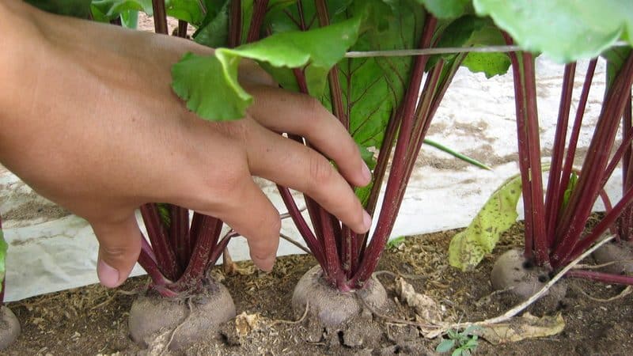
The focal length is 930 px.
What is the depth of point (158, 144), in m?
0.459
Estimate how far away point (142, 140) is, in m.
0.456
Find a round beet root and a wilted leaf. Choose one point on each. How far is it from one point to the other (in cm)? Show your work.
Round beet root: at (179, 314), depth ≈ 62.8 cm
Wilted leaf: at (486, 226), depth ≈ 67.4 cm
Difference across the image ≈ 22.4 cm
Depth difference = 67.4 - 62.8 = 4.6 cm
Distance = sqrt(difference across the image^2 + depth difference^2) = sqrt(22.4^2 + 4.6^2) = 22.9 cm
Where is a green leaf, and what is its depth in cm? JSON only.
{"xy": [273, 51], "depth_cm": 41.9}
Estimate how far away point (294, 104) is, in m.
0.514
